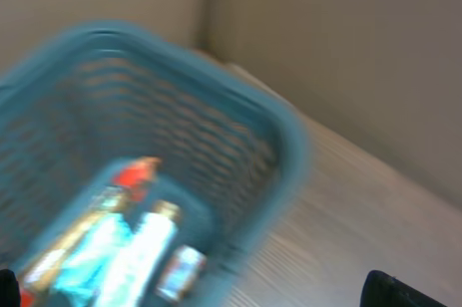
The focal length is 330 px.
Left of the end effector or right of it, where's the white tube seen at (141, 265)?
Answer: Left
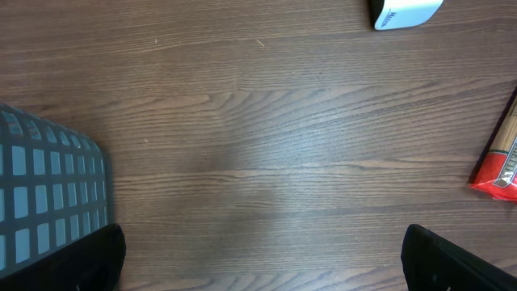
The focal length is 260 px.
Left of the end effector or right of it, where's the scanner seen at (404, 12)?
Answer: Right
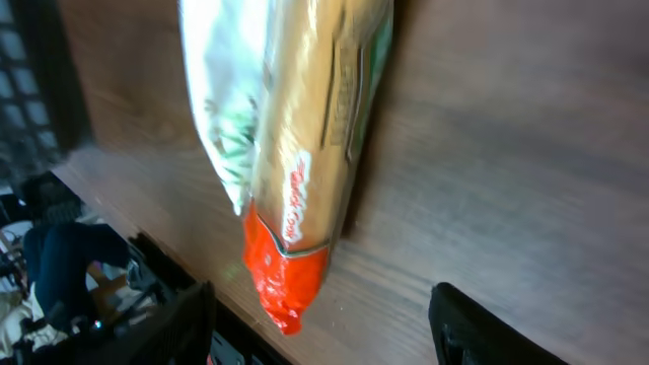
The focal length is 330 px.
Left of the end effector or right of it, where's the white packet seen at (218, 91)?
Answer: Left
